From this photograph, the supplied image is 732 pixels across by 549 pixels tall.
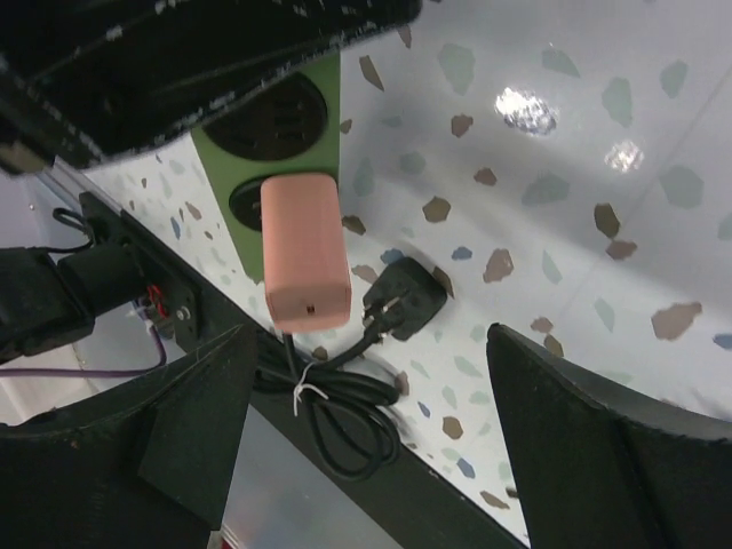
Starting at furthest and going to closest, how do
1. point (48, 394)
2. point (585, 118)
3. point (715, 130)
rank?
point (48, 394)
point (585, 118)
point (715, 130)

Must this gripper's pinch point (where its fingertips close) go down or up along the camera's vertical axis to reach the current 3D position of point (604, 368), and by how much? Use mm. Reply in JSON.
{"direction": "down", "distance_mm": 21}

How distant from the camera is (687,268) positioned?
160 mm

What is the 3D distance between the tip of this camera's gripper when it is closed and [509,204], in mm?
88

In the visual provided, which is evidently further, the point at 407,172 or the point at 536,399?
the point at 407,172

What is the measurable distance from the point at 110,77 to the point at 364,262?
0.585 ft

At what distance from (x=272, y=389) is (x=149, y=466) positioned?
1.013 ft

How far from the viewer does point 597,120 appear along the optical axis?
0.157 meters

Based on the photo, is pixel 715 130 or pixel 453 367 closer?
pixel 715 130

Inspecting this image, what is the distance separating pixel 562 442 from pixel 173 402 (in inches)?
3.06

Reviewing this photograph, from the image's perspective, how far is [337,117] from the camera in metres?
0.136

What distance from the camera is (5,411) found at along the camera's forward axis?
0.756 metres

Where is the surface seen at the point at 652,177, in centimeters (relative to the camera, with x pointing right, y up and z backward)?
(9.6, 3.6, -15.4)

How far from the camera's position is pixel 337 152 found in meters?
0.147

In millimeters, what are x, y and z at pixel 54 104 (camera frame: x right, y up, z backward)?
(-63, 35, -87)

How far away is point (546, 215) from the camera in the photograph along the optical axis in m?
0.184

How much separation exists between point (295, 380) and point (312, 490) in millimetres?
174

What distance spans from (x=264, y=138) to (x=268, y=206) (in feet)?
0.071

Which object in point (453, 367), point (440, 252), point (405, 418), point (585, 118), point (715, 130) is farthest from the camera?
point (405, 418)

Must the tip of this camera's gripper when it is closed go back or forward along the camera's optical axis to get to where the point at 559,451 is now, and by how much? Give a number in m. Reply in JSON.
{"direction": "back", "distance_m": 0.059}

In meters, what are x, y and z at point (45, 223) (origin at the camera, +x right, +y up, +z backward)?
(-0.466, 0.082, -0.628)

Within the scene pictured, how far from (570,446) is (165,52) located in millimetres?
115

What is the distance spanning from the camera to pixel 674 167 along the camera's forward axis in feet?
0.489

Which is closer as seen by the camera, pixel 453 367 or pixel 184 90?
pixel 184 90

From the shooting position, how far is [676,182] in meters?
0.151

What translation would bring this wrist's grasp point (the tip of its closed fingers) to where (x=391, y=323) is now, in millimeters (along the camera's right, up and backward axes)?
(10, -4, -87)

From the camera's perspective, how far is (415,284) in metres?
0.226
